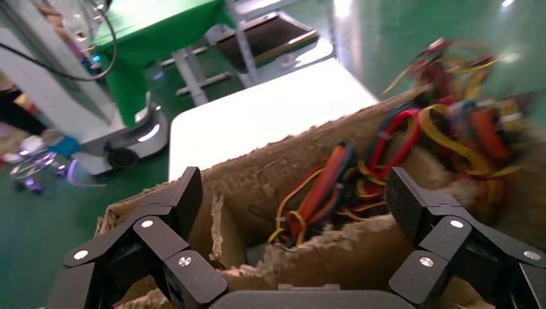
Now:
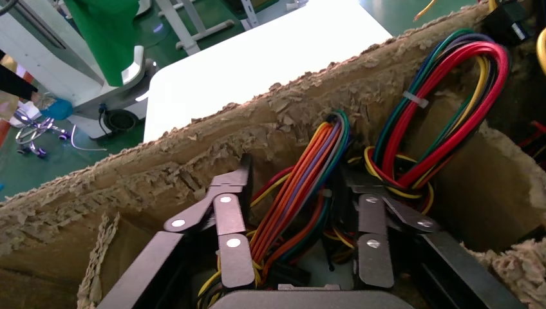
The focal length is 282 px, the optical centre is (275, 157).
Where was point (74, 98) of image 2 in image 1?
[81, 136]
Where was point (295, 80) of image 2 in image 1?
[322, 125]
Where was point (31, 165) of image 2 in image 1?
[23, 200]
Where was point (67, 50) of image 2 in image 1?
[82, 93]
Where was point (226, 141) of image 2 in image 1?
[286, 153]
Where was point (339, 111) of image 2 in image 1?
[346, 140]
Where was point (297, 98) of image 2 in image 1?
[324, 134]
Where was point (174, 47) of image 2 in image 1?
[174, 93]
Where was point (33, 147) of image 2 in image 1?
[29, 182]
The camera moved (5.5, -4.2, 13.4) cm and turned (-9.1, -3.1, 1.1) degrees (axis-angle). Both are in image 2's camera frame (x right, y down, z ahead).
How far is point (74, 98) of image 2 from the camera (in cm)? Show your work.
Same point in image 1: (81, 136)
Lens distortion: small
Corrected for the turn = (81, 136) rotated by (9.1, 3.1, -1.1) degrees = (98, 95)
Parallax in x = 98 - 74 = 24 px
Pixels from centre = 98 - 275 = -177 px
Depth = (focal length * move right - pixels from centre * move ahead) / parallax = (282 * 5.5 - (-177) * 13.4) / 24 = (1551 - (-2371.8)) / 24 = 3922.8 / 24 = 163.5 cm
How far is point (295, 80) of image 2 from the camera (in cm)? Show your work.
Same point in image 1: (322, 125)
Lens distortion: small
Corrected for the turn = (322, 125) rotated by (9.1, 3.1, -1.1) degrees = (339, 77)
Parallax in x = 339 - 295 = 44 px
Pixels from centre = 339 - 275 = 64 px
Depth = (focal length * move right - pixels from centre * move ahead) / parallax = (282 * 5.5 - 64 * 13.4) / 44 = (1551 - 857.6) / 44 = 693.4 / 44 = 15.8 cm
